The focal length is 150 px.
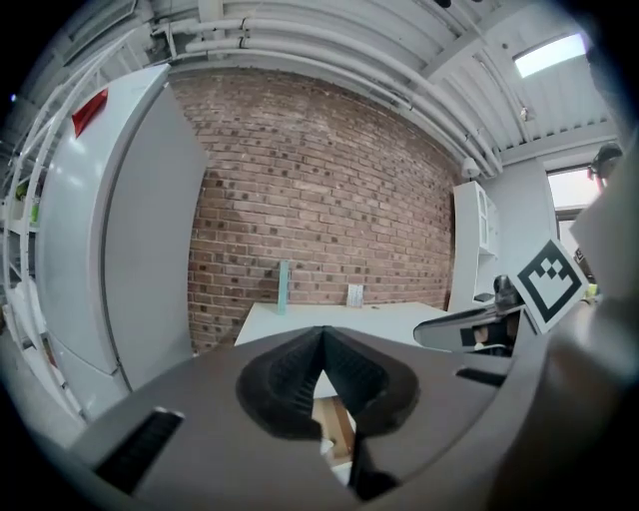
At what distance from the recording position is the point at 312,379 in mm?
87

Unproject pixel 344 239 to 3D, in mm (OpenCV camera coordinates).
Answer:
(153, -99, 912)

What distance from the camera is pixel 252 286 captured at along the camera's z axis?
2.486 feet

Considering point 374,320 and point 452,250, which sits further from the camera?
point 452,250

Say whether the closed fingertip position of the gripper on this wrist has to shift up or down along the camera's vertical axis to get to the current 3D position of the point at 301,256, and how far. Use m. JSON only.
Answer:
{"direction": "up", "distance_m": 0.043}

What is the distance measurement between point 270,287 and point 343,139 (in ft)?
3.574

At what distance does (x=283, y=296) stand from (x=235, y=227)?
1.459 feet

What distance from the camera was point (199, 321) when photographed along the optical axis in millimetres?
664

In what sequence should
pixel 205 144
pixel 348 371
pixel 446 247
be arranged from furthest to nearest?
pixel 446 247, pixel 205 144, pixel 348 371

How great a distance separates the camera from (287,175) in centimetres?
79.6

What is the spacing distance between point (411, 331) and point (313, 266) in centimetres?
59.9

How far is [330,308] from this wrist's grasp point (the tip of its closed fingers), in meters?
0.752

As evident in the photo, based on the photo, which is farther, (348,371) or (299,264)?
(299,264)

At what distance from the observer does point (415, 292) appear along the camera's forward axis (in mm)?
1118

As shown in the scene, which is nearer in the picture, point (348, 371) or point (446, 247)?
point (348, 371)

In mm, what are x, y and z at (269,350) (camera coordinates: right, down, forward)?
(-26, 50, 68)

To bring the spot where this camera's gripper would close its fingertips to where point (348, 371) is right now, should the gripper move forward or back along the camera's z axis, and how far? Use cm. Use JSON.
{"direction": "back", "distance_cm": 3.4}

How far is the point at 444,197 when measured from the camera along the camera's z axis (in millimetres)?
1252

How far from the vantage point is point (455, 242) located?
1.217 metres

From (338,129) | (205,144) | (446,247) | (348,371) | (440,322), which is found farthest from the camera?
(446,247)

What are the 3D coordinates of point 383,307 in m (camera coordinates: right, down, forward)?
(0.413, 0.343, 0.903)

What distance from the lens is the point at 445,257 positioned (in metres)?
1.254

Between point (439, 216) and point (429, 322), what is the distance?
5.117 feet

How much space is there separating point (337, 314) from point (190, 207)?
0.894 metres

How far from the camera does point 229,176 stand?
2.300 feet

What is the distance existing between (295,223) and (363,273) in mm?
540

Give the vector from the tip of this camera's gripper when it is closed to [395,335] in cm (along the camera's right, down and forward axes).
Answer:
(30.1, 27.6, 42.3)
